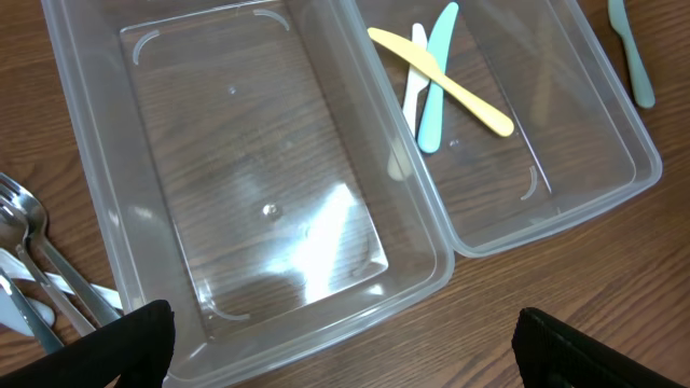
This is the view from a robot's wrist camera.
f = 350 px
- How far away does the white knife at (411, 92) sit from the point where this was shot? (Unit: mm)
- Estimated at 346 millimetres.
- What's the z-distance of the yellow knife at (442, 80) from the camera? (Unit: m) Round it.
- Depth: 0.34 metres.
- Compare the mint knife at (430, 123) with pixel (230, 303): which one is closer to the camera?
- It looks like pixel (230, 303) is nearer.
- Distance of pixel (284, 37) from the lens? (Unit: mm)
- Depth: 343 millimetres.
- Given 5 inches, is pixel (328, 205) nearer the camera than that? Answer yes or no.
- No.
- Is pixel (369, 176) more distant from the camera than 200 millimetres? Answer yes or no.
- Yes.
